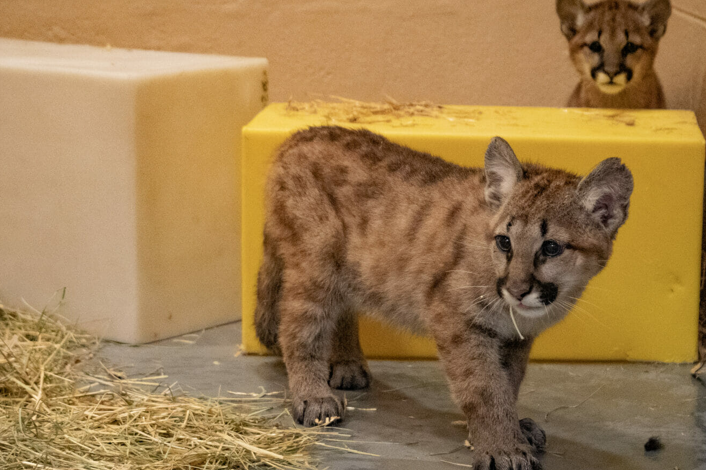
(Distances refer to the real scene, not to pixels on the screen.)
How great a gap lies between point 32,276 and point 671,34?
4048 millimetres

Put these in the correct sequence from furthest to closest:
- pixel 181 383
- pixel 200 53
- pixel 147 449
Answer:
1. pixel 200 53
2. pixel 181 383
3. pixel 147 449

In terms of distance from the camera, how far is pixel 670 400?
14.9ft

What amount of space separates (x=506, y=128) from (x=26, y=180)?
2392 mm

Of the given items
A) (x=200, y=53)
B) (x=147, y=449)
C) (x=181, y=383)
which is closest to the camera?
(x=147, y=449)

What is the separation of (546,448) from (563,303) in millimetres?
611

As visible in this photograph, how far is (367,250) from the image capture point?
4.38 meters

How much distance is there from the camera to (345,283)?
176 inches

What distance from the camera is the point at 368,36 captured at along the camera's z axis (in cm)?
698

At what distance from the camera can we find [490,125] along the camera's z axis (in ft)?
17.0

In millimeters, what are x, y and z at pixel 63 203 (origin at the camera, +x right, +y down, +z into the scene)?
(-1428, -154, 5211)

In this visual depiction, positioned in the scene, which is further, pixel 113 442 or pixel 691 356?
pixel 691 356

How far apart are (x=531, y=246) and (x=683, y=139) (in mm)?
1588

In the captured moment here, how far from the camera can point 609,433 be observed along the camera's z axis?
419 centimetres

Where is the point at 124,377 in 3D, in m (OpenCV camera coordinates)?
(-1.02, 0.64, 4.69)

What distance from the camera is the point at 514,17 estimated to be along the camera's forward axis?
696cm

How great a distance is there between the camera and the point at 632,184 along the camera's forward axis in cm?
367

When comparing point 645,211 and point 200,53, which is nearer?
point 645,211

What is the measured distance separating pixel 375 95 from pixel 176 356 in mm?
2697

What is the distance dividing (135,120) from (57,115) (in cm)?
45

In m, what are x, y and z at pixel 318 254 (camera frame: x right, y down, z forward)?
(-0.15, 0.08, 4.43)

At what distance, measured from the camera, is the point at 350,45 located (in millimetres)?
6993
